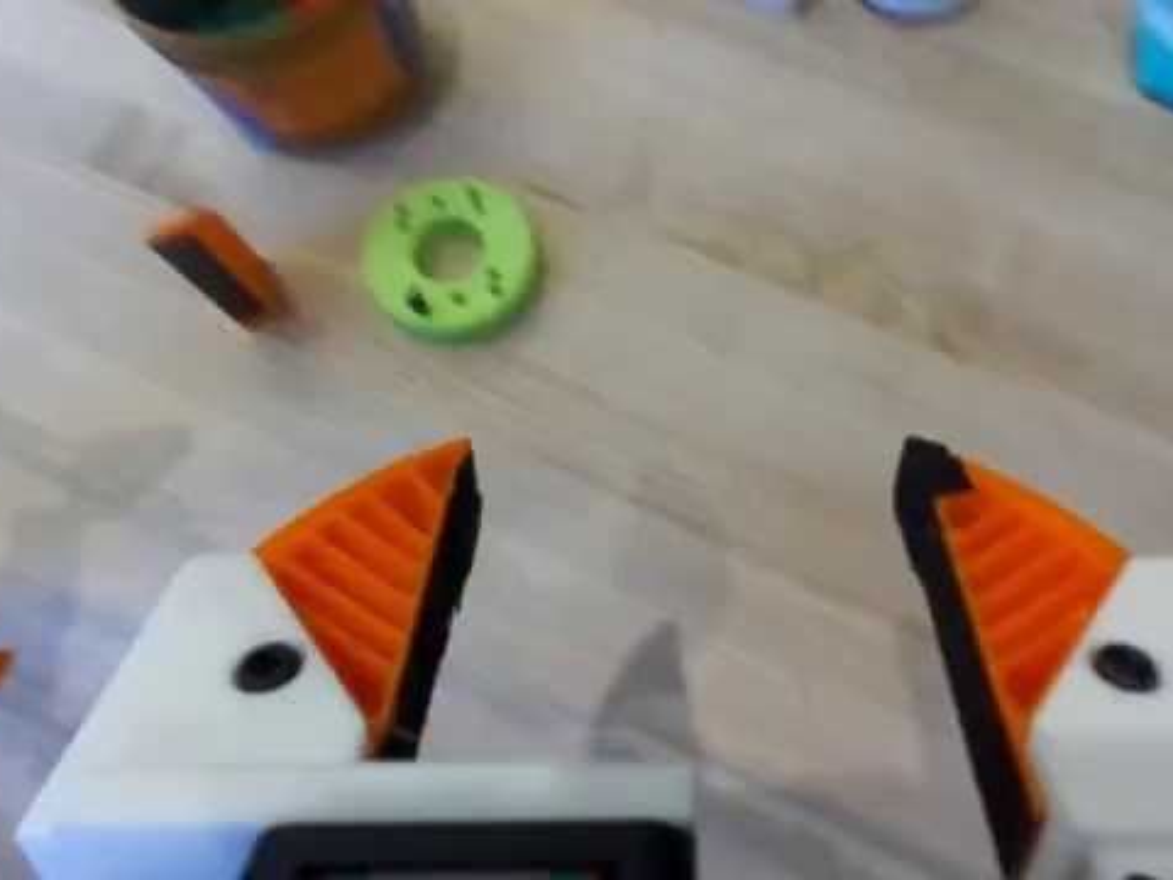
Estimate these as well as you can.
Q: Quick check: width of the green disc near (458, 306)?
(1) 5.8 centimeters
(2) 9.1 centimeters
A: (2)
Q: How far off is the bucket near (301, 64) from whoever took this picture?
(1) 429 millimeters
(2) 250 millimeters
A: (1)
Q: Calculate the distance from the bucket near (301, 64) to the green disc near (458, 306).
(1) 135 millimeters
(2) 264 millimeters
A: (1)
